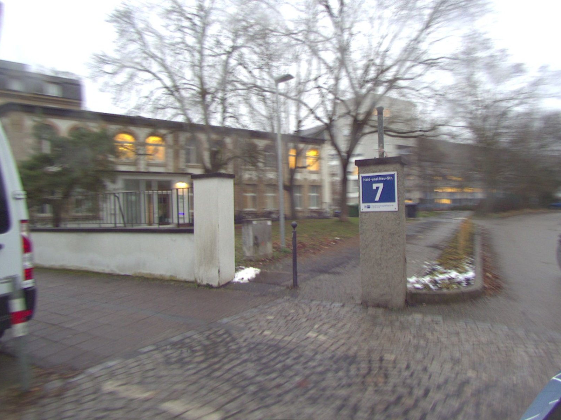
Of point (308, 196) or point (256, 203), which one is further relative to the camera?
point (308, 196)

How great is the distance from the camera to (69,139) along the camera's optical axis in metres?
18.4

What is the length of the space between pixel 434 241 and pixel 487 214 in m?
20.2

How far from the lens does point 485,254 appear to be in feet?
26.2

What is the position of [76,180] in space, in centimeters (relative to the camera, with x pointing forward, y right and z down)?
(1715, -996, -139)

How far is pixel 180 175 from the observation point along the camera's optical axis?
24.9m

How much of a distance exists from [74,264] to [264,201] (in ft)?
75.9

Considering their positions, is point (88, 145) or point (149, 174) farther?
point (149, 174)

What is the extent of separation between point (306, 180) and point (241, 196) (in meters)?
7.25

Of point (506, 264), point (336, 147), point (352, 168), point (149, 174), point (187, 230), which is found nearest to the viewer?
point (187, 230)

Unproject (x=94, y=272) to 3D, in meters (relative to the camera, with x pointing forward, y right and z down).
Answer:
(7.83, -4.14, 1.34)

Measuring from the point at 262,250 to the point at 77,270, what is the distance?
14.1ft

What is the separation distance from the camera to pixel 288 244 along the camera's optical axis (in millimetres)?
10742

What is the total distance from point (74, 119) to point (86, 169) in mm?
8272

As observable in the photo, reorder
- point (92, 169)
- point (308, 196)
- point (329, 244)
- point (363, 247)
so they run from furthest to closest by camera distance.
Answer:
point (308, 196) → point (92, 169) → point (329, 244) → point (363, 247)

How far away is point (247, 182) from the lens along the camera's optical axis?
98.9ft

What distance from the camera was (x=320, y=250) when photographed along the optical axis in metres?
9.85

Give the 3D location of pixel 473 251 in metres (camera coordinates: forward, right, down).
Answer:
(8.10, 4.50, 0.94)

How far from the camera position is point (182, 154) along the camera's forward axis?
88.9ft

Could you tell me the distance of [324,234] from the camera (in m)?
13.3

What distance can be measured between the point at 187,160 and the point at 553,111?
36641 millimetres

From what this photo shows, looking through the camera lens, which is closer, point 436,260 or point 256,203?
point 436,260

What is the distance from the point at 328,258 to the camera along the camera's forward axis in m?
8.33
